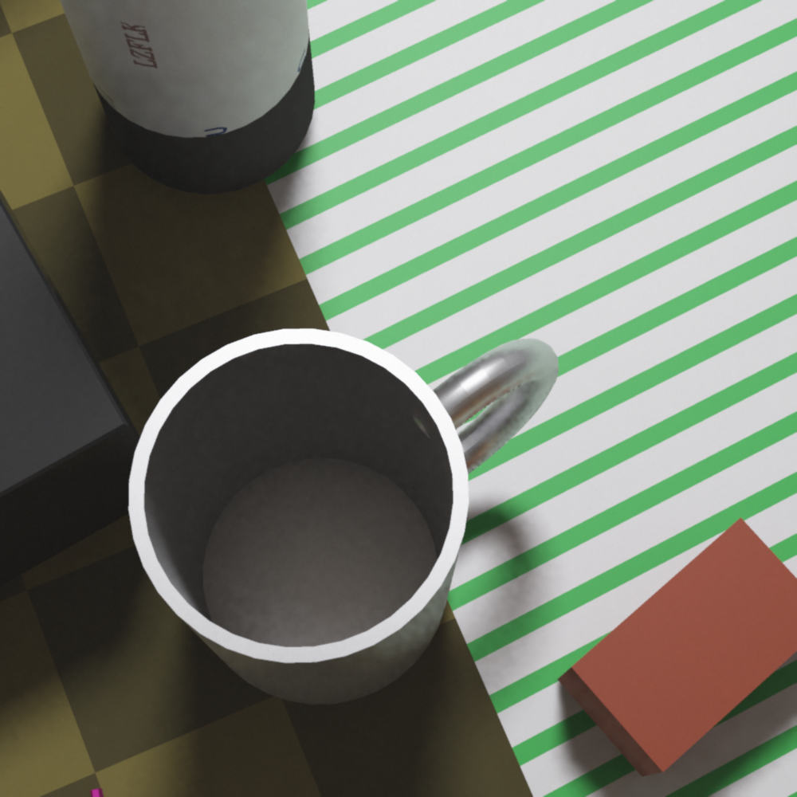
<question>Which is at a greater distance from the camera, the spot at column 378, row 385 or the spot at column 796, row 500?
A. the spot at column 796, row 500
B. the spot at column 378, row 385</question>
<answer>A. the spot at column 796, row 500</answer>
<question>Which object, the spot at column 17, row 434 or the spot at column 351, row 570, has more distance to the camera?
A. the spot at column 351, row 570
B. the spot at column 17, row 434</question>
<answer>A. the spot at column 351, row 570</answer>
<question>Need the camera-distance difference: the spot at column 311, row 110 minus the block located at column 690, row 651.
A. 3.0 centimeters
B. 6.5 centimeters</question>
<answer>B. 6.5 centimeters</answer>
<question>How long would a straight line from the mug located at column 319, row 501 to the block located at column 690, row 651 be?
A. 47.8 centimeters
B. 5.0 centimeters
C. 10.6 centimeters
D. 22.5 centimeters</question>
<answer>C. 10.6 centimeters</answer>
